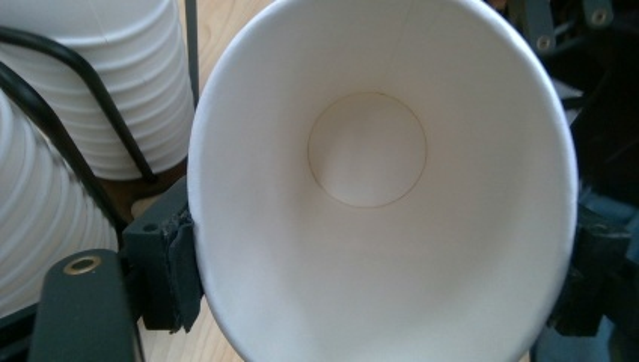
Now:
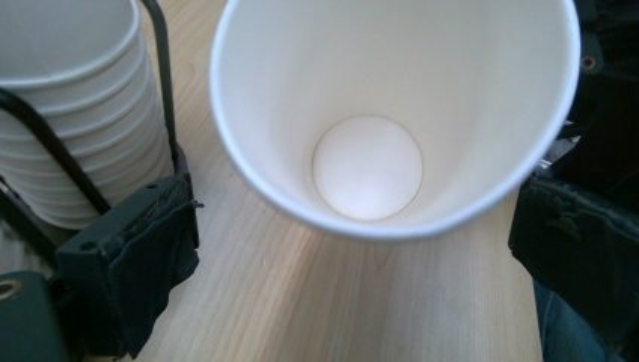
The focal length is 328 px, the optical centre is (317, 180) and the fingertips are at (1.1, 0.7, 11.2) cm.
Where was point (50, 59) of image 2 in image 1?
[104, 20]
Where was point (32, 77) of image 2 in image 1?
[89, 36]
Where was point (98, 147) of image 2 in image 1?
[139, 102]
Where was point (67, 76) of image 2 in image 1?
[117, 36]
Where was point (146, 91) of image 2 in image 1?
[178, 51]
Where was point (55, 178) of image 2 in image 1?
[101, 131]
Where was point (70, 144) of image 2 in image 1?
[116, 98]
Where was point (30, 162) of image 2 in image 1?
[82, 115]
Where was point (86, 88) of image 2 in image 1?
[132, 47]
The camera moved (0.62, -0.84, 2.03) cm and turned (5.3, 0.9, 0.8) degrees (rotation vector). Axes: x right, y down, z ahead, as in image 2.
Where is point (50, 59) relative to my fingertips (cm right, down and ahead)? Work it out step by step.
In image 1: (104, 20)
Lens distortion: small
With the camera's turn undone = (104, 20) rotated by (-5.3, -0.9, -0.8) degrees = (103, 58)
Parallax in x = 103 - 50 = 53 px
Pixels from centre = 103 - 317 = -214 px
Depth = (focal length * move right - pixels from centre * move ahead) / parallax = (328 * 0.62 - (-214) * 2.03) / 53 = (203.36 - (-434.42)) / 53 = 637.78 / 53 = 12.0 cm
Right of the camera ≈ -9.9 cm
Down from the camera ≈ -4.5 cm
Offset = (right, down, depth) - fingertips = (-9.9, -4.5, 12.0) - (1.1, 0.7, 11.2) = (-11.0, -5.2, 0.8) cm
Between the fingers? no
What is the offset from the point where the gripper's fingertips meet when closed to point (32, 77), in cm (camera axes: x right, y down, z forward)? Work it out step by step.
In image 1: (89, 36)
Lens distortion: small
With the camera's turn undone = (89, 36) rotated by (-5.3, -0.9, -0.8) degrees = (88, 73)
Parallax in x = 88 - 32 = 56 px
Pixels from centre = 88 - 317 = -229 px
Depth = (focal length * move right - pixels from centre * move ahead) / parallax = (328 * 0.62 - (-229) * 2.03) / 56 = (203.36 - (-464.87)) / 56 = 668.23 / 56 = 11.9 cm
Right of the camera ≈ -10.5 cm
Down from the camera ≈ -3.8 cm
Offset = (right, down, depth) - fingertips = (-10.5, -3.8, 11.9) - (1.1, 0.7, 11.2) = (-11.6, -4.5, 0.7) cm
Between the fingers? no
